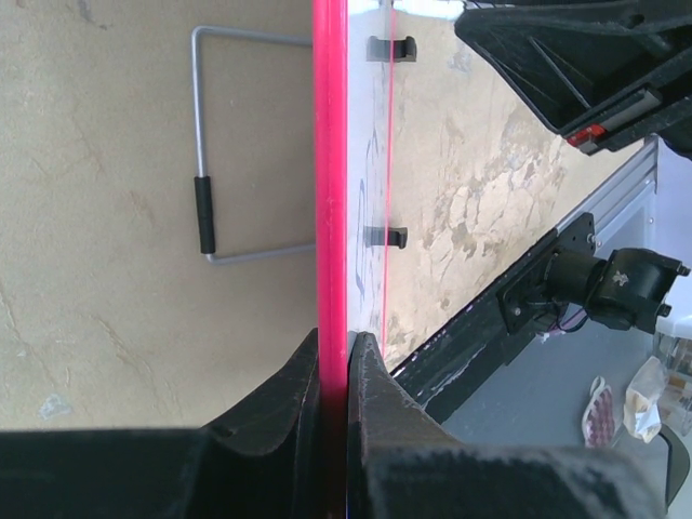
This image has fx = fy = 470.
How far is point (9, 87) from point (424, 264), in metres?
About 0.344 metres
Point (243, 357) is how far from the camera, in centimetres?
About 36.3 centimetres
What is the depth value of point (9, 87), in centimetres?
About 24.3 centimetres
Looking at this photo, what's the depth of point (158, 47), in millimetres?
About 277 millimetres
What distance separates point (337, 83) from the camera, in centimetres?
About 8.1 centimetres
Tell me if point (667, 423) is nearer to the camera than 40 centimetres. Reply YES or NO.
NO
